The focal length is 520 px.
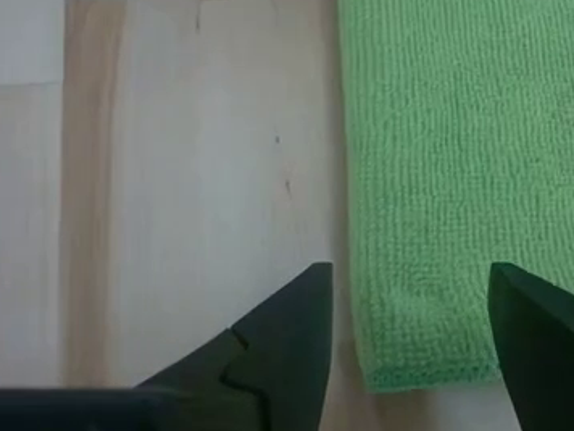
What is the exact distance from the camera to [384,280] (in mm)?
126

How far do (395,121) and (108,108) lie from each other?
0.242 feet

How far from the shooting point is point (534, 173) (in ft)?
0.449

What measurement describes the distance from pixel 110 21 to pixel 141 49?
0.038 feet

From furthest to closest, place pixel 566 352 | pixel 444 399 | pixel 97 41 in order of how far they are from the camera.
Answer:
1. pixel 97 41
2. pixel 444 399
3. pixel 566 352

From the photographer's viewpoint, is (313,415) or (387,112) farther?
(387,112)

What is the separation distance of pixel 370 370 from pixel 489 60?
0.096 m

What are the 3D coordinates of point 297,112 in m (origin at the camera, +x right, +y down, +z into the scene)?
(0.003, -0.028, 0.142)

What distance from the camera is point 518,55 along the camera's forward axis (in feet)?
0.489

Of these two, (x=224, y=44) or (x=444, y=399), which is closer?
(x=444, y=399)

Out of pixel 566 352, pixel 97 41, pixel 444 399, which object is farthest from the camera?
pixel 97 41

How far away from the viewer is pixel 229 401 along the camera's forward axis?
0.161ft

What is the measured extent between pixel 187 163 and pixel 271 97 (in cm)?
2.9

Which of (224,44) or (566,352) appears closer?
(566,352)

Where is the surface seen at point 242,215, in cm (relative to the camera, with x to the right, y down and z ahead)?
(-1.0, 0.0, 13.2)

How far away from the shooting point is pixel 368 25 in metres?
0.149

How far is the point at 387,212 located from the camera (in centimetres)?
13.1

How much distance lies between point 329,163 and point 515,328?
6.6 cm

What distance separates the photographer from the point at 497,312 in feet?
0.317

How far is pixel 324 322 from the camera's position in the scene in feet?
0.297

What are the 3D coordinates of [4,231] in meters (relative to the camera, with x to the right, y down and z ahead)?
(-0.063, 0.003, 0.127)

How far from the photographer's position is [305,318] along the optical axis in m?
0.080

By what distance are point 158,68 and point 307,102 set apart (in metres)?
0.040
